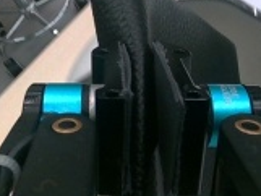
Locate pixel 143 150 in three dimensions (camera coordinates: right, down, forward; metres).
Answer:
(0.003, 0.014, 0.099)

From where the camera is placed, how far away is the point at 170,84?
88 mm

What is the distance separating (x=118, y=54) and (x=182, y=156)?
1.28 inches

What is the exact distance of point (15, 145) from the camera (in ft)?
0.252

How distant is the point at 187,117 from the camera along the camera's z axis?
3.31 inches

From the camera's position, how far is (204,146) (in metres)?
0.088

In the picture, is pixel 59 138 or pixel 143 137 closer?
pixel 59 138

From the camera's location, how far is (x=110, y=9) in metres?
0.110

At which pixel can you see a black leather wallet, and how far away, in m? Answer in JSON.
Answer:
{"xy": [144, 37], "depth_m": 0.110}

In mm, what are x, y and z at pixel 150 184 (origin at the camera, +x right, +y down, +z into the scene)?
(5, 24, 101)

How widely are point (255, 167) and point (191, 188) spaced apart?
31 mm

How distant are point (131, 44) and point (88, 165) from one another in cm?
5.2

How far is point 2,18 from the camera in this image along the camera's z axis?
1334 mm

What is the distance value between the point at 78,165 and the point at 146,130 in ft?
0.128

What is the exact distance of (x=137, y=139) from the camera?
0.098 meters

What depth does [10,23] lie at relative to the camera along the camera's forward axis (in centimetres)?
131.2
